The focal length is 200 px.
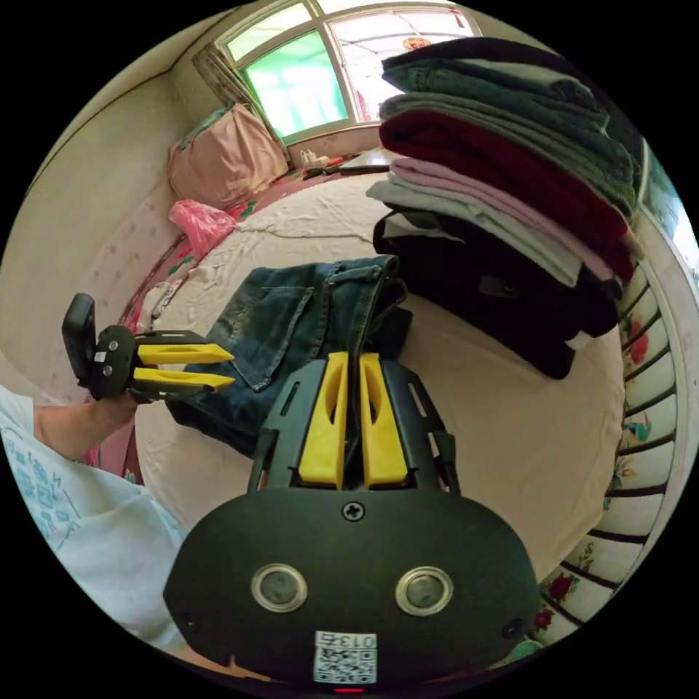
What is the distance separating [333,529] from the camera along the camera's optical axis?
0.04m

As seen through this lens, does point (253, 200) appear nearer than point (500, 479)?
No

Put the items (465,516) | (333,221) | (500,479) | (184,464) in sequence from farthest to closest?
(333,221) → (184,464) → (500,479) → (465,516)

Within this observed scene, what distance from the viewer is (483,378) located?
260mm

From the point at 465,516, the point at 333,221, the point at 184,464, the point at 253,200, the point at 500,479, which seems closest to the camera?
the point at 465,516

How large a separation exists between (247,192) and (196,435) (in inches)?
72.60

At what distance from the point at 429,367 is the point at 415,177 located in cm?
27.4

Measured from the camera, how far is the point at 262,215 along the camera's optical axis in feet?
2.36

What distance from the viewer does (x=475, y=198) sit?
6.88 inches

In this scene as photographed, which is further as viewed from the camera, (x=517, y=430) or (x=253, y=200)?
(x=253, y=200)

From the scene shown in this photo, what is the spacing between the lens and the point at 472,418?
9.54 inches

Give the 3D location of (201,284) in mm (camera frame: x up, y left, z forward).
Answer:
(249, 513, 587)

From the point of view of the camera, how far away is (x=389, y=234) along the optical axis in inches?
10.33

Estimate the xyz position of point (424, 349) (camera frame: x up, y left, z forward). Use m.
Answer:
(0.008, -0.120, 0.302)

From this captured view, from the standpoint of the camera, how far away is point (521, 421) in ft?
0.71

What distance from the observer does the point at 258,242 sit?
23.33 inches

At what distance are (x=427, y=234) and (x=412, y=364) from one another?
193 mm

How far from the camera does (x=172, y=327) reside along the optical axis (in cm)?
53.3

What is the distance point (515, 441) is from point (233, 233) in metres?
1.10

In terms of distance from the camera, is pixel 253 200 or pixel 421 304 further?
pixel 253 200

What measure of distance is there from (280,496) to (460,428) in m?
0.27

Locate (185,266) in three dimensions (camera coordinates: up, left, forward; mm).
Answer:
(581, 1066, 1021)

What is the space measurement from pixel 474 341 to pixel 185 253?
193.1 cm
